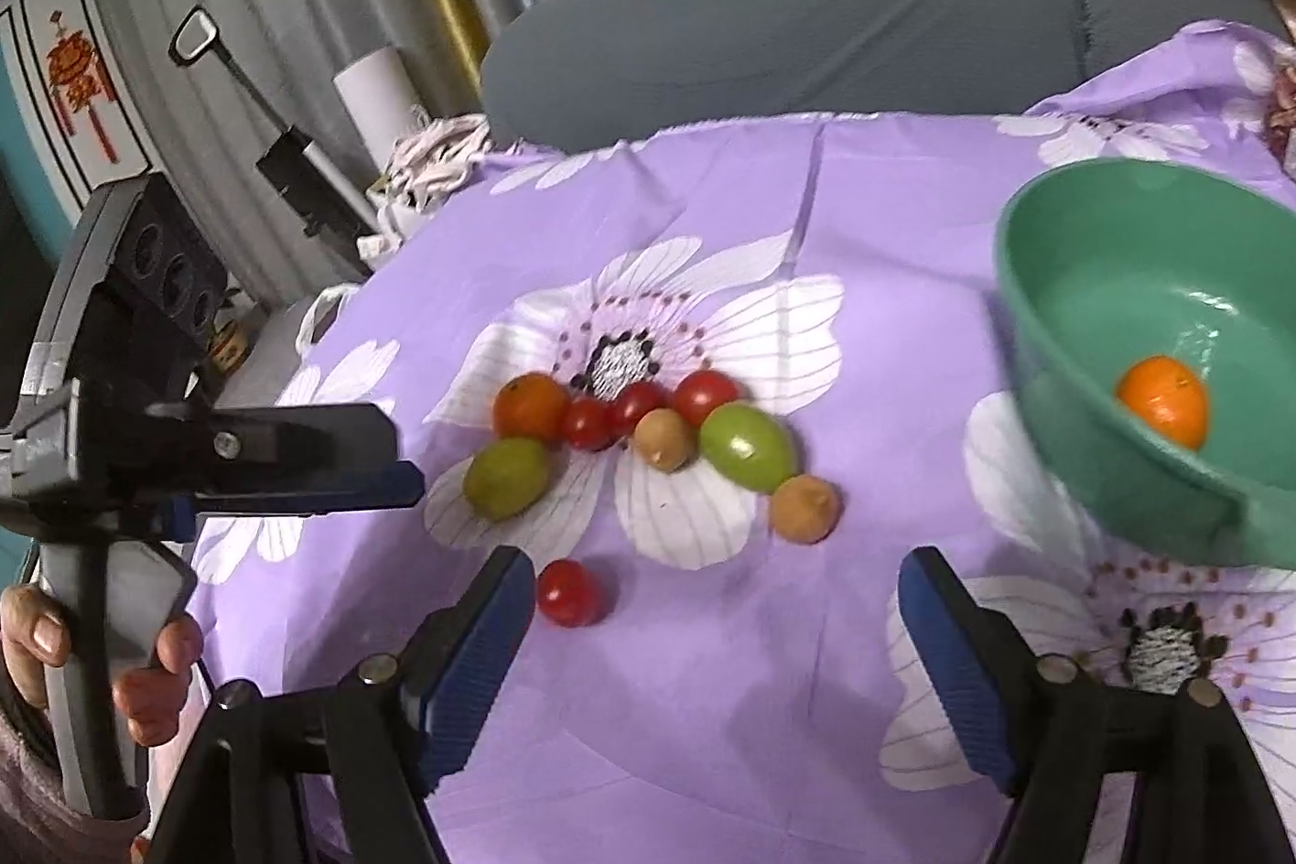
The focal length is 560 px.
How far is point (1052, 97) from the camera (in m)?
0.437
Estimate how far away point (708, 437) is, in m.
0.233
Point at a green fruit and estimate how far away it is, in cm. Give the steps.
Location: (743, 442)
Edge pixels: (725, 477), (773, 419)
Size in the image = √((773 - 725)² + (477 - 419)²) = 75 px
Real size ≈ 3.1 cm
Depth = focal length × real size / size in the image = 560 × 3.1 / 75 = 23.1 cm
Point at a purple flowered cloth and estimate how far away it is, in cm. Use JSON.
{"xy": [722, 790], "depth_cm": 14.5}
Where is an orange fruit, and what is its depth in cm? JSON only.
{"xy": [529, 405], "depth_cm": 27.2}
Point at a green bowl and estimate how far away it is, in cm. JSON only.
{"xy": [1119, 261], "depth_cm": 23.6}
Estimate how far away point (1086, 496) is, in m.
0.166
